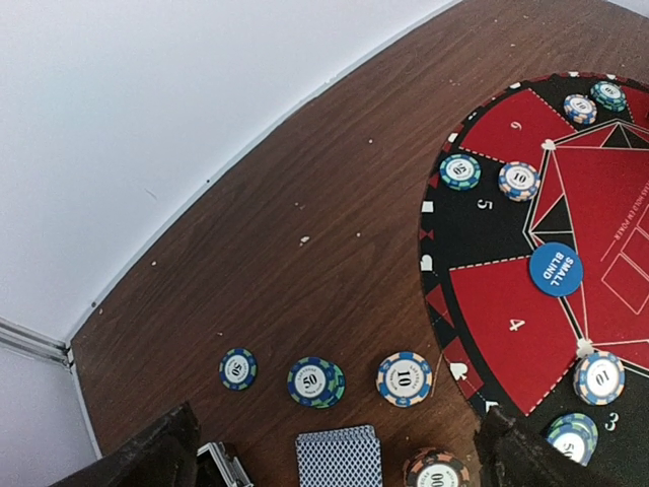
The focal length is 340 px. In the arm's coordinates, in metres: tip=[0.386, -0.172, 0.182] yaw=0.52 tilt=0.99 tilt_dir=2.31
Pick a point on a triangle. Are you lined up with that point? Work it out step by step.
Triangle: pixel (619, 139)
Spot straight below the gripper: (407, 431)
Error right in the image ~ 0.275 m
Error up in the image ~ 0.245 m
Image right, in the arm's axes = (cos(yaw), sin(yaw)) = (cos(0.52), sin(0.52)) = (0.868, 0.497)
Image up, in the arm's axes = (-sin(yaw), cos(yaw)) = (-0.497, 0.868)
Move = error right * image right + error up * image up = 0.275 * (0.868, 0.497) + 0.245 * (-0.497, 0.868) = (0.117, 0.349) m
Goal = tip + move = (0.386, -0.172) + (0.117, 0.349) = (0.503, 0.177) m
Length of the move = sqrt(0.117**2 + 0.349**2) = 0.368 m
Lined up (within 0.02 m)? 0.368 >= 0.02, so no
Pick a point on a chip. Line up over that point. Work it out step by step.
Chip: pixel (237, 369)
Spot straight below the gripper: (407, 431)
Error right in the image ~ -0.150 m
Error up in the image ~ 0.055 m
Image right, in the arm's axes = (cos(yaw), sin(yaw)) = (cos(0.52), sin(0.52)) = (0.868, 0.497)
Image up, in the arm's axes = (-sin(yaw), cos(yaw)) = (-0.497, 0.868)
Move = error right * image right + error up * image up = -0.150 * (0.868, 0.497) + 0.055 * (-0.497, 0.868) = (-0.158, -0.027) m
Goal = tip + move = (0.386, -0.172) + (-0.158, -0.027) = (0.228, -0.199) m
Length of the move = sqrt((-0.158)**2 + (-0.027)**2) = 0.160 m
Lined up before the move (within 0.02 m)? 0.160 >= 0.02, so no
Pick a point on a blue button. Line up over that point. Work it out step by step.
Blue button: pixel (555, 264)
Spot straight below the gripper: (407, 431)
Error right in the image ~ 0.138 m
Error up in the image ~ 0.114 m
Image right, in the arm's axes = (cos(yaw), sin(yaw)) = (cos(0.52), sin(0.52)) = (0.868, 0.497)
Image up, in the arm's axes = (-sin(yaw), cos(yaw)) = (-0.497, 0.868)
Move = error right * image right + error up * image up = 0.138 * (0.868, 0.497) + 0.114 * (-0.497, 0.868) = (0.063, 0.168) m
Goal = tip + move = (0.386, -0.172) + (0.063, 0.168) = (0.449, -0.004) m
Length of the move = sqrt(0.063**2 + 0.168**2) = 0.179 m
Lined up before the move (within 0.02 m)? 0.179 >= 0.02, so no
